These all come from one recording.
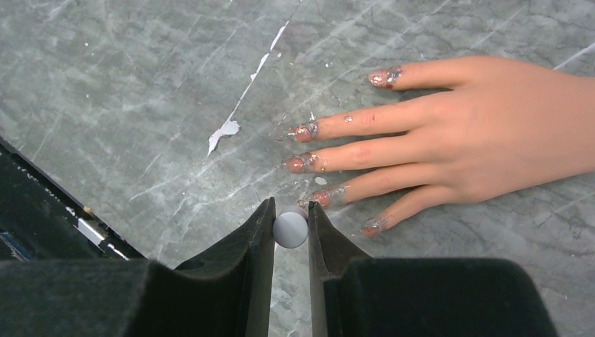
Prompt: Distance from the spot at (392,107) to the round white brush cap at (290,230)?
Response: 99 millimeters

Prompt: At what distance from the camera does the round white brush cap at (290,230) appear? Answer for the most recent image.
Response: 138 millimeters

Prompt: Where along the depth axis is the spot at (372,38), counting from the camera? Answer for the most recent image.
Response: 209 millimeters

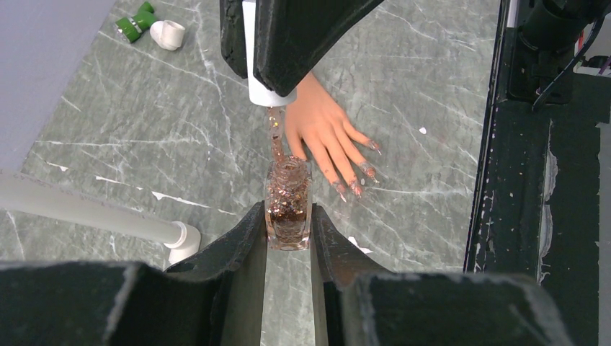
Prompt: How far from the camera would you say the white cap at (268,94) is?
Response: 97 millimeters

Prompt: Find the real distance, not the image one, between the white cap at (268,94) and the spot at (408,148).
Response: 347 millimeters

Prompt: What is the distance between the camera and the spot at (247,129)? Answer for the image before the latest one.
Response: 229 millimeters

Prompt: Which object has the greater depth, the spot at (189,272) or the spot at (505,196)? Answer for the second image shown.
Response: the spot at (505,196)

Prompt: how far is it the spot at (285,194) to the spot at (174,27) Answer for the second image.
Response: 503 millimeters

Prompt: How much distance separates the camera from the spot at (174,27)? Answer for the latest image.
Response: 514 millimeters

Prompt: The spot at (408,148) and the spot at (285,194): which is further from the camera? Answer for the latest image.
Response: the spot at (408,148)

